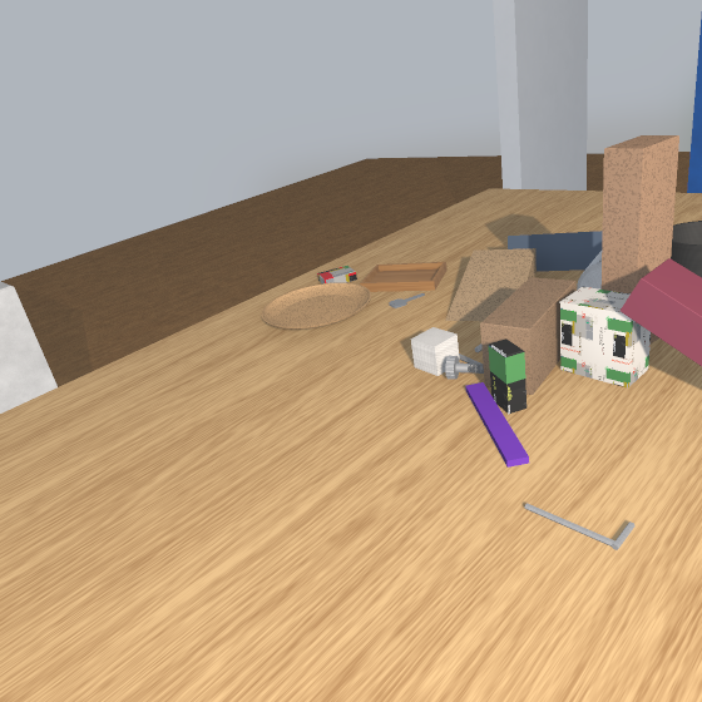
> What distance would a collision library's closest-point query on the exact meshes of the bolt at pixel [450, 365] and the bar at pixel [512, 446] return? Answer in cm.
1.2
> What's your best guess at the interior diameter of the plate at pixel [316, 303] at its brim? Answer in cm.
15.1
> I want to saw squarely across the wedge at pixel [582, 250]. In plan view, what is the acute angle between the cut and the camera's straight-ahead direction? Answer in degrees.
21
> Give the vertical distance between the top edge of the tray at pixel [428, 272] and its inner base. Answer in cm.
1.0
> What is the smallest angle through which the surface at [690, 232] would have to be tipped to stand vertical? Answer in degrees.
8
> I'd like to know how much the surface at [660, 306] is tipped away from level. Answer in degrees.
90
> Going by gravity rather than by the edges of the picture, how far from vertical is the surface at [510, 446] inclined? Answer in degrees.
90
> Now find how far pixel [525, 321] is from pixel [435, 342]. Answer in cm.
10.2
